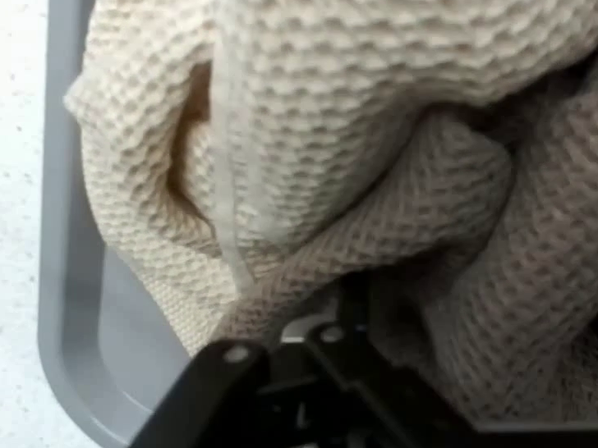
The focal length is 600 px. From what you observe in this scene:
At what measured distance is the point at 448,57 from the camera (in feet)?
0.314

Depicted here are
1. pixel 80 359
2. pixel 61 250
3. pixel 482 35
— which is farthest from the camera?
pixel 80 359

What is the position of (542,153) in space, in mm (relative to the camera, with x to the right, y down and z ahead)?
(49, -14, 115)

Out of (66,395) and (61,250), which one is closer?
(61,250)

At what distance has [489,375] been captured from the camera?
0.127m

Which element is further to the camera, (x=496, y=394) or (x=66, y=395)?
(x=66, y=395)

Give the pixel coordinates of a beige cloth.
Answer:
(407, 29)

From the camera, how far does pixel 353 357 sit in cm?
10.9

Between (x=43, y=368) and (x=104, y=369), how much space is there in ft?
0.084

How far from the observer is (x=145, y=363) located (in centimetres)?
28.9

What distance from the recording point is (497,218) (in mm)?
126

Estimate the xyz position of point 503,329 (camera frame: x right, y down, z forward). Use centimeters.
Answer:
(4.3, 2.2, 12.3)

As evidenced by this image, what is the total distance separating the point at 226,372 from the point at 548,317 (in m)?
0.065

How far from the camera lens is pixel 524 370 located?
4.94 inches

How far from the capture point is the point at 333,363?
108 mm

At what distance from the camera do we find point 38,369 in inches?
12.38

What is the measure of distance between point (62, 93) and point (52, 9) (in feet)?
0.096

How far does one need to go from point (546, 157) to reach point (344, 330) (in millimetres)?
53
